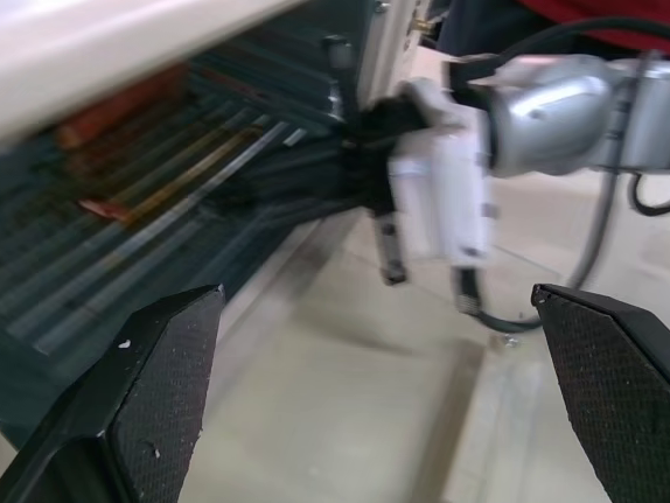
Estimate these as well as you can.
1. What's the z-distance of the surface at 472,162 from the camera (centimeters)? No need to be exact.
17 cm
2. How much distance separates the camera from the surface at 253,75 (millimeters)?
305 mm
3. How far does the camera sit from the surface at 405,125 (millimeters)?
208 mm
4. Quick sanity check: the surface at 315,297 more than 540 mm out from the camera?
No
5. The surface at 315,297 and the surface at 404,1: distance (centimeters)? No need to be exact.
17 cm
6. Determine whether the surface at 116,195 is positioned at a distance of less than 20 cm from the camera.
No
